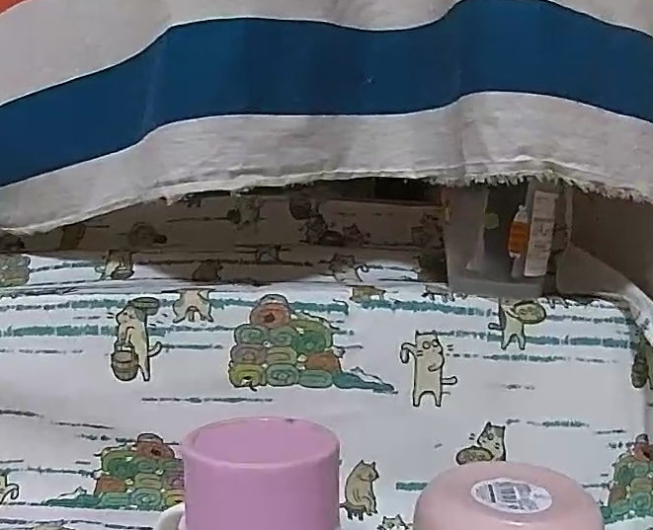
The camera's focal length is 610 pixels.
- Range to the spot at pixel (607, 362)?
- 42.6cm.
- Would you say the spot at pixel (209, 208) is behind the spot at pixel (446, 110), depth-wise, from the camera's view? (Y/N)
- Y.
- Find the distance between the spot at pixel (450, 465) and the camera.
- 40.8cm.
